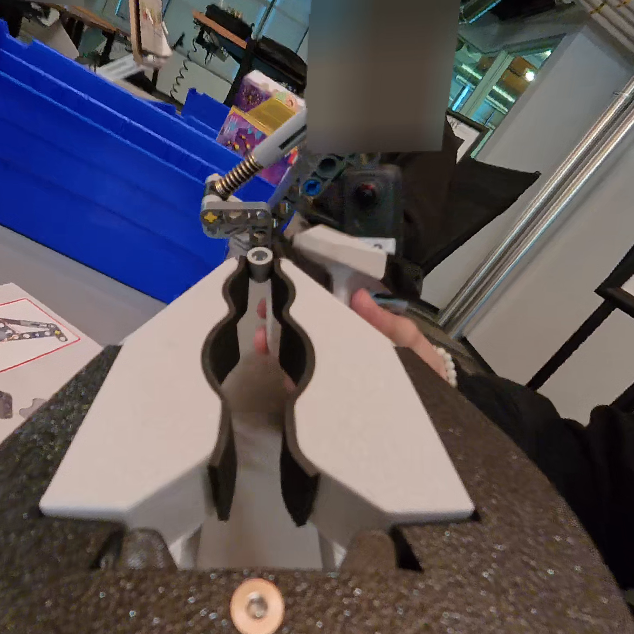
Prompt: Which object lies further away from the lens, the point at (301, 361) or the point at (292, 393)? Reply in plain English.
Response: It's the point at (292, 393).

Prompt: Which object lies further away from the lens, the point at (522, 213) or the point at (11, 515)? Reply in plain English.
Response: It's the point at (522, 213).

Prompt: Which object lies further away from the lens, the point at (482, 352) or the point at (148, 22)? Reply in plain English.
Response: It's the point at (482, 352).

Prompt: i need the depth for the point at (228, 431)
[meters] Roughly is fine. Reply in plain English.
Response: About 0.08 m.

Prompt: How much distance lies between the point at (292, 393) and the point at (301, 361), point to point, in meters? Roughly is fine. Reply in plain English.
Response: My estimate is 0.23 m.

